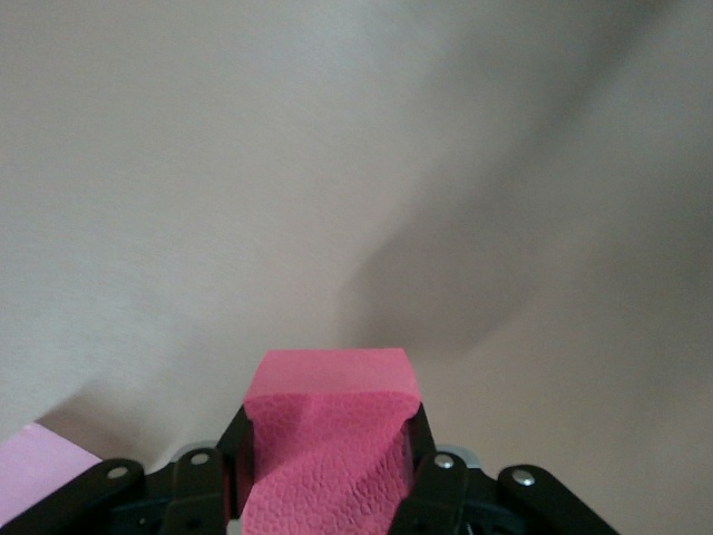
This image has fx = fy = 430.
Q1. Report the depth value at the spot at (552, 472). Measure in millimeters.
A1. 286 mm

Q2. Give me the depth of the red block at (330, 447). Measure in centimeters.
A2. 13.7 cm

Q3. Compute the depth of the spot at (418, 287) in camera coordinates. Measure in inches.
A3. 10.2 in

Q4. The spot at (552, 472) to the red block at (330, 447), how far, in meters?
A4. 0.217 m

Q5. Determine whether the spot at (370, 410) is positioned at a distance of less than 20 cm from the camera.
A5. Yes

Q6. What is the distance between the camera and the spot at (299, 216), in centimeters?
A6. 24.9 cm

